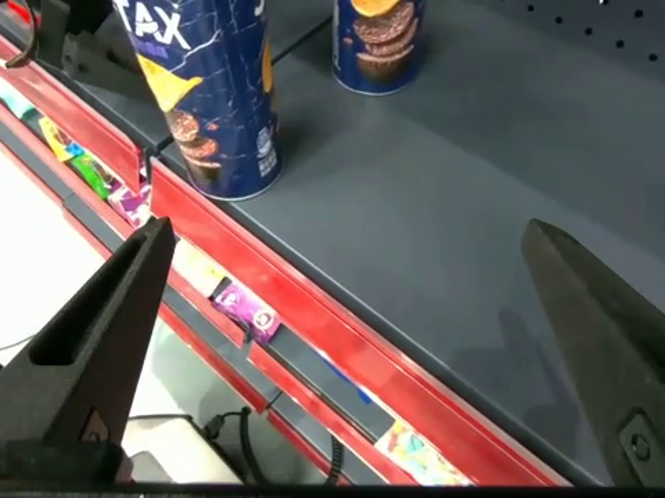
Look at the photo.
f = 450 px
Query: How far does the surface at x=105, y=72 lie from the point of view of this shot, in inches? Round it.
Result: The depth is 13 in.
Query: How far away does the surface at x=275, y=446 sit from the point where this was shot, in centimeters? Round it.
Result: Estimated at 105 cm.
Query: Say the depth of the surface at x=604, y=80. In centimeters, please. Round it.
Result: Around 35 cm.
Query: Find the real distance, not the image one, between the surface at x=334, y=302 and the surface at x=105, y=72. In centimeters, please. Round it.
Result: Best guess: 24 cm.
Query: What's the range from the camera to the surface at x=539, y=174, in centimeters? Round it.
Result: It's roughly 30 cm from the lens.
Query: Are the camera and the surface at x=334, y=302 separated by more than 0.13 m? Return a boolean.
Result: true
